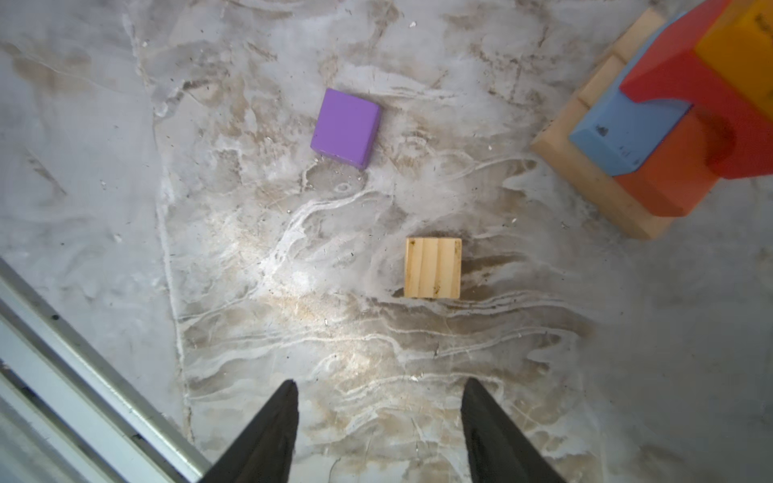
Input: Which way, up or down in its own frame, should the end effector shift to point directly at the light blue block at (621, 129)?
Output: Up.
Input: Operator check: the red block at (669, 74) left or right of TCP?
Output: Right.
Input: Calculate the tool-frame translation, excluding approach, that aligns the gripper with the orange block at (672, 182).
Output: 13 cm to the right and 6 cm up.
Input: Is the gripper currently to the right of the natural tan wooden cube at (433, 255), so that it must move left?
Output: No.
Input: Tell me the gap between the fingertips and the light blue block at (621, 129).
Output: 14 cm.
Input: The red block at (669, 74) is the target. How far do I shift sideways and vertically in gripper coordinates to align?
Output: 11 cm to the right and 9 cm up.
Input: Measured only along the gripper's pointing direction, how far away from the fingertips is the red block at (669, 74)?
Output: 5 cm.
